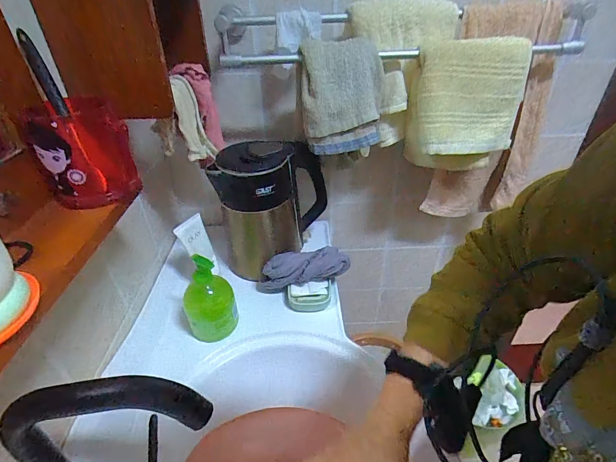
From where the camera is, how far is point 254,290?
0.682m

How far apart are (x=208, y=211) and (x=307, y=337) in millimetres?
398

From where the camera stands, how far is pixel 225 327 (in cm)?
57.4

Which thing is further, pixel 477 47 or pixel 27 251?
pixel 477 47

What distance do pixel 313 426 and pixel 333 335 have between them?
5.57 inches

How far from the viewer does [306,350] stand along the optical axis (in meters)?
0.591

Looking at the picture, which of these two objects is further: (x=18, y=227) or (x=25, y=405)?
(x=18, y=227)

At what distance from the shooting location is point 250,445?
0.492m

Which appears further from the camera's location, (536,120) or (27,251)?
(536,120)

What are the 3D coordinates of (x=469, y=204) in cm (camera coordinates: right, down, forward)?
(35.3, -5.8, 74.4)

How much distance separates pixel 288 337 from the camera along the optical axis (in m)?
0.596

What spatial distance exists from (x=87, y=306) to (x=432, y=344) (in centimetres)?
44.7

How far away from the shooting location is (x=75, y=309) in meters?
0.442

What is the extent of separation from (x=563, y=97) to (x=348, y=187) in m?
0.472

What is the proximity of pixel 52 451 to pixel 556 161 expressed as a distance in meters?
0.964

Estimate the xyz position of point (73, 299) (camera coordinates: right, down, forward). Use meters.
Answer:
(-0.304, 0.089, 0.439)

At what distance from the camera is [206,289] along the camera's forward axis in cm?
54.4

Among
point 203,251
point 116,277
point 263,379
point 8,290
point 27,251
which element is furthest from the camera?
point 203,251

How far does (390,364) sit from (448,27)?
531mm

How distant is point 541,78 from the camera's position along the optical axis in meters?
0.595

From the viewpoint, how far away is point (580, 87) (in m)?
0.690

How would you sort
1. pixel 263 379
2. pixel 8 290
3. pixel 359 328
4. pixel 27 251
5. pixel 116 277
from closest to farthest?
pixel 8 290, pixel 27 251, pixel 116 277, pixel 263 379, pixel 359 328

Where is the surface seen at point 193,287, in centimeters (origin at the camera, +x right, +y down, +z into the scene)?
(-17.9, 8.8, 53.2)
